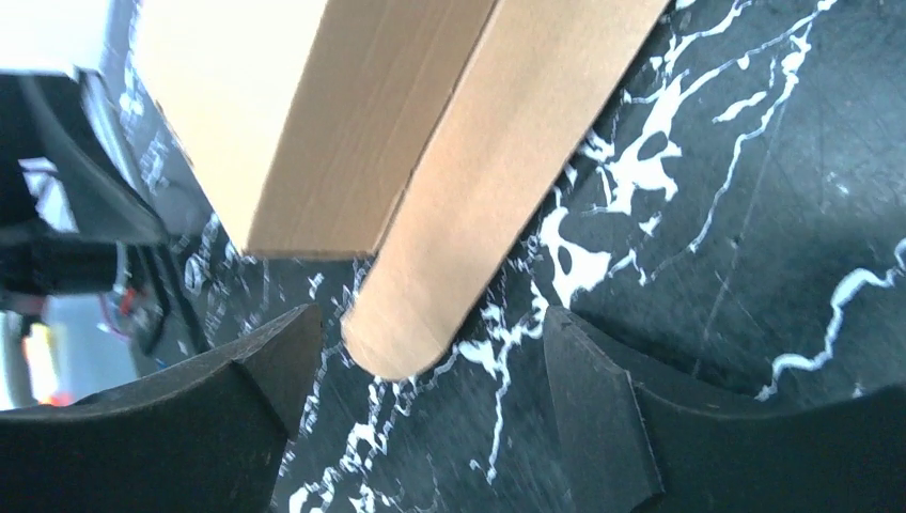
Does the TCP fall short of the box seen at (300, 88) after 3.5 cm along its heading? Return a boolean.

True

Camera view: the box seen at (300, 88) left or right of the gripper?

Left.

